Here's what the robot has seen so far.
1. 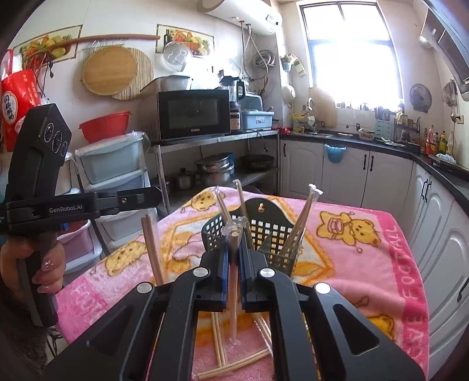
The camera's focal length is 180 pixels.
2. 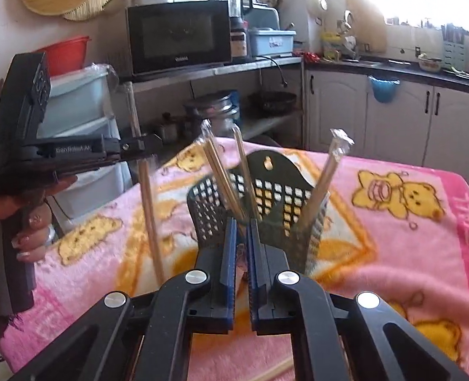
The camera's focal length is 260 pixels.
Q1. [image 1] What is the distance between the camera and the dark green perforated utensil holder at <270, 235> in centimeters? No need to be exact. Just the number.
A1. 33

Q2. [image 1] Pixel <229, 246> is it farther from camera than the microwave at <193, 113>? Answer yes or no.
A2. no

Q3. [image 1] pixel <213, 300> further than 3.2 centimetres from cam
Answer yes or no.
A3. yes

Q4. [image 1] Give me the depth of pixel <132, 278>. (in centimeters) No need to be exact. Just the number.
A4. 34

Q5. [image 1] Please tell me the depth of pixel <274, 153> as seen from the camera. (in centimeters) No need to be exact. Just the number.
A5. 169

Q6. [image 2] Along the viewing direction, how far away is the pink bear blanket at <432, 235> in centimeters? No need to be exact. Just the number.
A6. 36

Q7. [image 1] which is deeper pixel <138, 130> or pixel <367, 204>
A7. pixel <367, 204>

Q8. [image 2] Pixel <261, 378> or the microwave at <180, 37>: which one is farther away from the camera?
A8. microwave at <180, 37>

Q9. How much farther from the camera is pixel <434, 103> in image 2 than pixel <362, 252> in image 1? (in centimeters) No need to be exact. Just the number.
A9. 69

